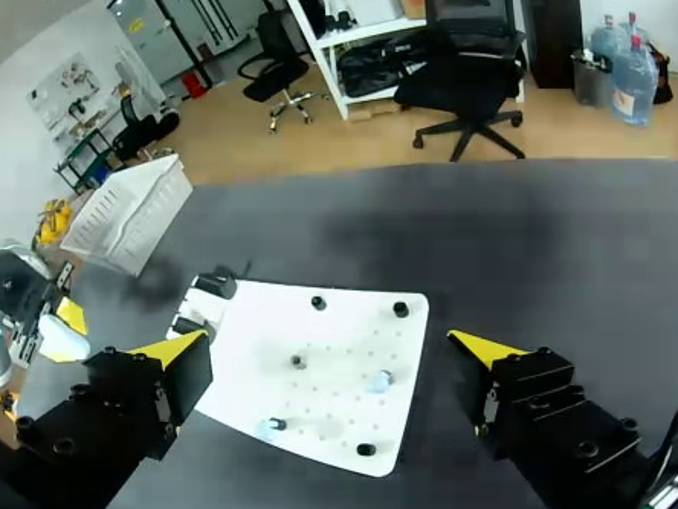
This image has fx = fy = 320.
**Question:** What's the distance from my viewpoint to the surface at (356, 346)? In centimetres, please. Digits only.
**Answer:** 27.2

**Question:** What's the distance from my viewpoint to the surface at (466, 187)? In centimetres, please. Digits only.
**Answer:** 33.6

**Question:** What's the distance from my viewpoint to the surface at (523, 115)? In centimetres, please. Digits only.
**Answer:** 142.9

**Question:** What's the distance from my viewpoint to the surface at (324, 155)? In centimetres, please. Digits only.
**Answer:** 186.5

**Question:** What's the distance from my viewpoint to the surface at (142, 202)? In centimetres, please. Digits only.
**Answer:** 47.2

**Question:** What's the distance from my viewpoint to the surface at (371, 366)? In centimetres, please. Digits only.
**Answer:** 25.6

